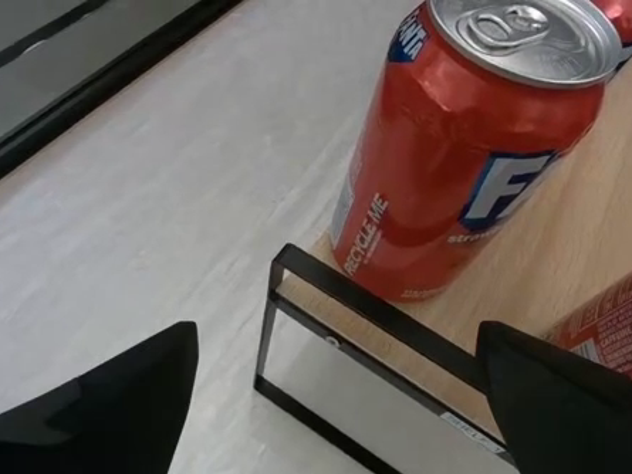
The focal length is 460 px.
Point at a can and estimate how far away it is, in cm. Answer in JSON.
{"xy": [500, 65], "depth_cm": 11.5}
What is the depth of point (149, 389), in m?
0.08
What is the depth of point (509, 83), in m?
0.12
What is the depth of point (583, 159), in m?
0.28
